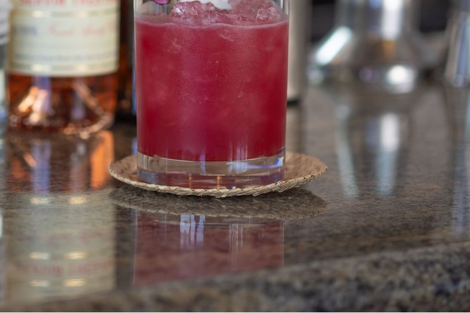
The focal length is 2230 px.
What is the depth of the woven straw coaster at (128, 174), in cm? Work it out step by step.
Endpoints: (111, 176), (327, 170)
True size ≈ 11.3 cm
Size in pixels = √((327 - 111)² + (176 - 170)²) = 216 px
Depth = focal length × true size / size in pixels = 2230 × 11.3 / 216 = 116.7 cm
